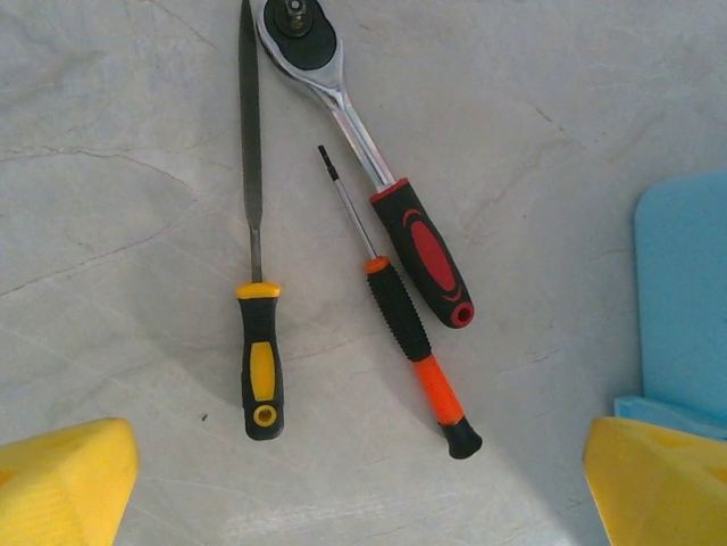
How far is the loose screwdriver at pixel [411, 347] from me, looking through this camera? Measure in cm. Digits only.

18.6

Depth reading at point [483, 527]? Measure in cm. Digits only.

21.2

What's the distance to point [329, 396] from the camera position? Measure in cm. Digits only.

19.0

